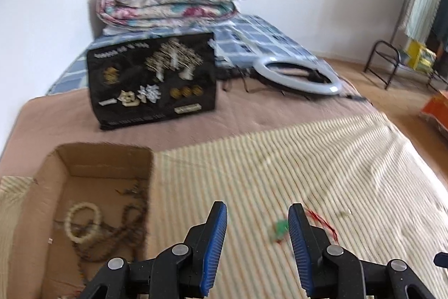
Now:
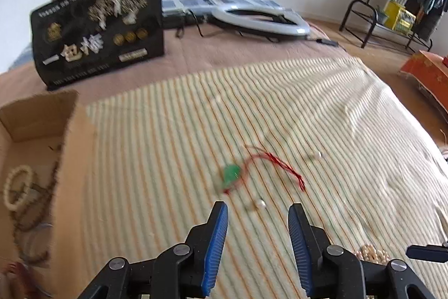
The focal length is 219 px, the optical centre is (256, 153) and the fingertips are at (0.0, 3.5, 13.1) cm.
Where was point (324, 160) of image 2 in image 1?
[352, 216]
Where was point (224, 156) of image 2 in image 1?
[276, 212]
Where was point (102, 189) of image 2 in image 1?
[172, 234]
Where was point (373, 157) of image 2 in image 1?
[392, 211]
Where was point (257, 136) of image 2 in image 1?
[301, 196]
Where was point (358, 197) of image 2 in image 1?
[377, 246]
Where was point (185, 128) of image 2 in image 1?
[243, 186]
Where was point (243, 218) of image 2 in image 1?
[291, 261]
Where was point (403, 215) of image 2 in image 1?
[413, 259]
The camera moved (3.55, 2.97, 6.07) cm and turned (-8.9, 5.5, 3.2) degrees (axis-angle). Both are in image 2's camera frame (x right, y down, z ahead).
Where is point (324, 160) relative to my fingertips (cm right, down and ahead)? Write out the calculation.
Same point in image 1: (352, 216)
Lens distortion: too large to triangulate
Depth by eye ≈ 25.3 cm
Right of the camera ≈ 8.2 cm
Down from the camera ≈ 0.9 cm
Offset = (right, down, depth) - fingertips = (8.2, 0.9, 25.3) - (0.0, 3.5, 13.1) = (8.2, -2.6, 12.2) cm
Would the fingertips close on that exact spot? no
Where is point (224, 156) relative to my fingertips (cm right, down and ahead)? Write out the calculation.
Same point in image 1: (276, 212)
Lens distortion: small
Without the rotation = (276, 212) rotated by (8.9, -5.5, -3.2) degrees = (257, 176)
Parallax in x = 257 - 224 = 33 px
Pixels from centre = 257 - 256 = 1 px
Depth = (focal length · move right - pixels from centre · move ahead) / parallax = (219 · 3.55 - 1 · 6.07) / 33 = (777.45 - 6.07) / 33 = 771.38 / 33 = 23.4 cm
Right of the camera = (x - centre x) · depth / focal length = (224 - 256) · 23.4 / 219 = -3.4 cm
Down from the camera = (y - centre y) · depth / focal length = (156 - 153) · 23.4 / 219 = 0.3 cm
Offset = (right, down, depth) - fingertips = (-3.4, 0.3, 23.4) - (0.0, 3.5, 13.1) = (-3.4, -3.2, 10.3) cm
Would the fingertips close on that exact spot? no
